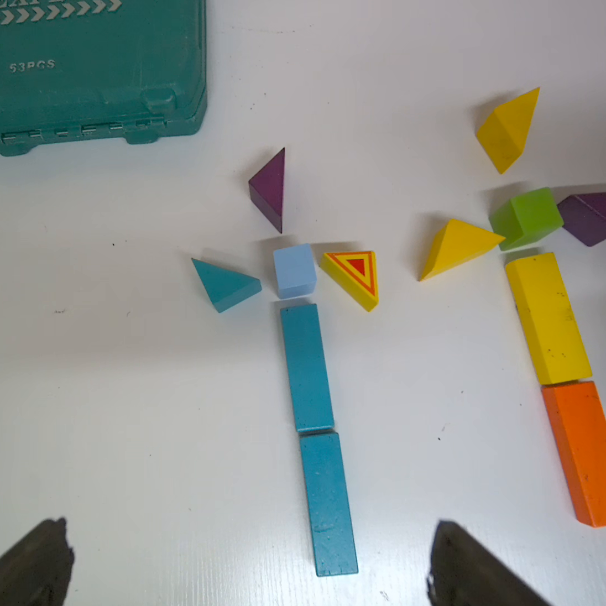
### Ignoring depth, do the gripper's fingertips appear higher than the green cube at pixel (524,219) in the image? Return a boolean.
False.

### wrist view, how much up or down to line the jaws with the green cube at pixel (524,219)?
Up by 3.3 centimetres.

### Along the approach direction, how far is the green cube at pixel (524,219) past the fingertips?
Approx. 21.5 centimetres.

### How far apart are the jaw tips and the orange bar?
Approx. 28.8 centimetres.

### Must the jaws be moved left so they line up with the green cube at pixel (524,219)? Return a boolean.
False

